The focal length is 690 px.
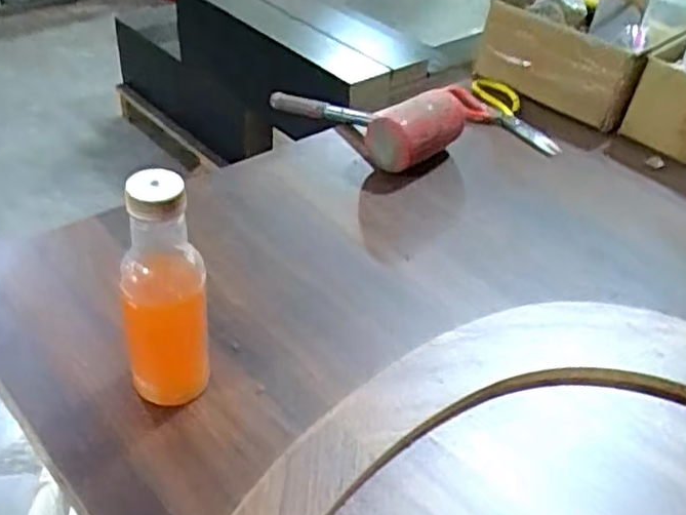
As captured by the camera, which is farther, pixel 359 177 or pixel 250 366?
pixel 359 177

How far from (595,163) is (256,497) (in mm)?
650

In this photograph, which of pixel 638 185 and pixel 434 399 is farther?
pixel 638 185

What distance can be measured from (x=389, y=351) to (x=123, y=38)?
7.379 ft

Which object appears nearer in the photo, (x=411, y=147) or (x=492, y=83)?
(x=411, y=147)

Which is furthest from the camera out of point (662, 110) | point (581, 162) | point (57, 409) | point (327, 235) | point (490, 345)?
point (662, 110)

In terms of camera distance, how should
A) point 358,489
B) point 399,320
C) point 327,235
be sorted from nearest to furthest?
1. point 358,489
2. point 399,320
3. point 327,235

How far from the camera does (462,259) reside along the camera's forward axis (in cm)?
75.9

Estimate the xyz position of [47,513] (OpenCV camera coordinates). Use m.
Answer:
(-0.263, 0.228, 0.616)

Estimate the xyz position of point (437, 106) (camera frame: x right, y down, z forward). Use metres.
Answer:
(0.120, -0.192, 0.872)

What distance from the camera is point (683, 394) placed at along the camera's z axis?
50.7 cm

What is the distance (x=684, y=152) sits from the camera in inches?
35.70

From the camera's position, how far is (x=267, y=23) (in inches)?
72.32

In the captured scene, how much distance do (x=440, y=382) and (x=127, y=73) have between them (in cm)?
230.6

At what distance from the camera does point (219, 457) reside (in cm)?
55.6

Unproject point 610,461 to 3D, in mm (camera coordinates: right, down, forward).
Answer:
(182, 138, 466)

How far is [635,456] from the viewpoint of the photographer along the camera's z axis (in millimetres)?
470

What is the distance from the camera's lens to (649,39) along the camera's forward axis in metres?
0.99

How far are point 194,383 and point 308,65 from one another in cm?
141.3

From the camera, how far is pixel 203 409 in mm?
583

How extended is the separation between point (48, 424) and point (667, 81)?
866 millimetres

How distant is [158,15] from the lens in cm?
240.3

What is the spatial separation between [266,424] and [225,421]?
35mm
